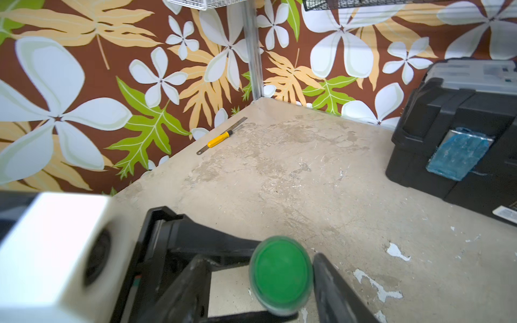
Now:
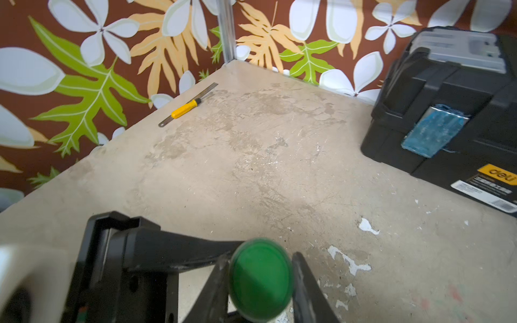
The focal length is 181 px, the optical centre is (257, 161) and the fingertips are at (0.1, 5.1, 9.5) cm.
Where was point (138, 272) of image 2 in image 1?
[178, 256]
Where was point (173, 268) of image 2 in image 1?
[205, 260]
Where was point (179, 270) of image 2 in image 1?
[211, 265]
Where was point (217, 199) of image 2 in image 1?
[244, 217]
